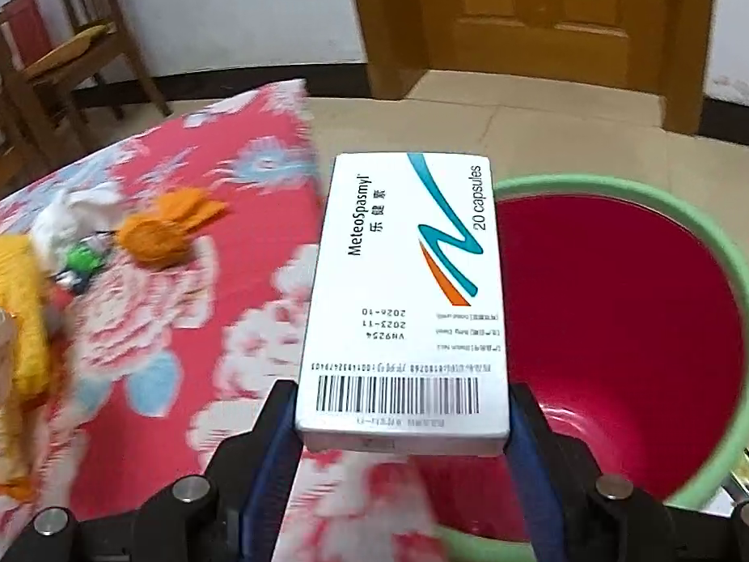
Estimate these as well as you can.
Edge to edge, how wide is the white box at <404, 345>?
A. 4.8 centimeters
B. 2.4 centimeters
A
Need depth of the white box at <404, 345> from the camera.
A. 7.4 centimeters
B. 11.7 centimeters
B
